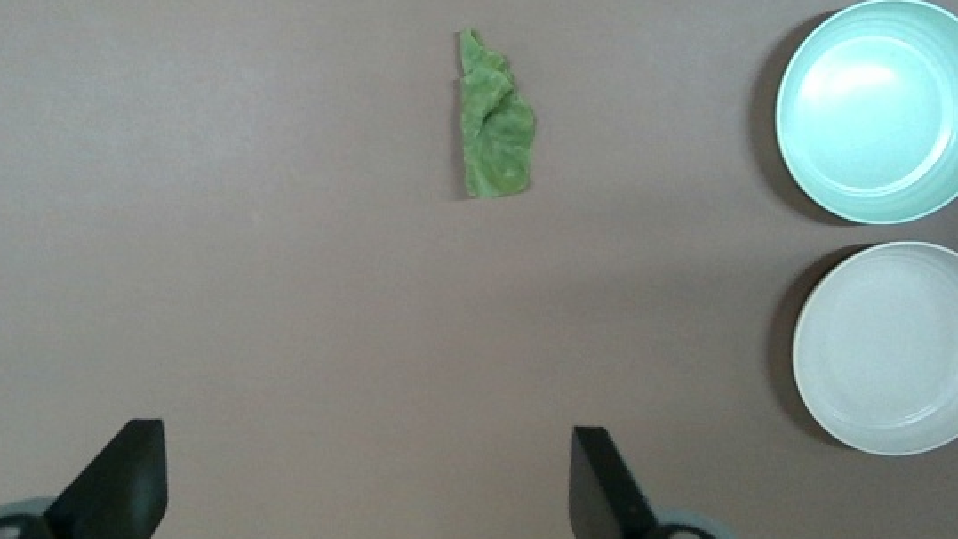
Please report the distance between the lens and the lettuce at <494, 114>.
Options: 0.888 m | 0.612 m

0.612 m

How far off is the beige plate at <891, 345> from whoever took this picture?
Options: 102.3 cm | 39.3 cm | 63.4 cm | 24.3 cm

63.4 cm

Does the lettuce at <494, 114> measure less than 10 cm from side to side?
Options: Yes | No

Yes

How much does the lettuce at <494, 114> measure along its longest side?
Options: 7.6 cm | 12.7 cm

12.7 cm

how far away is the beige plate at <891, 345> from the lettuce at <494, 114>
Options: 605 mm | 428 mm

428 mm

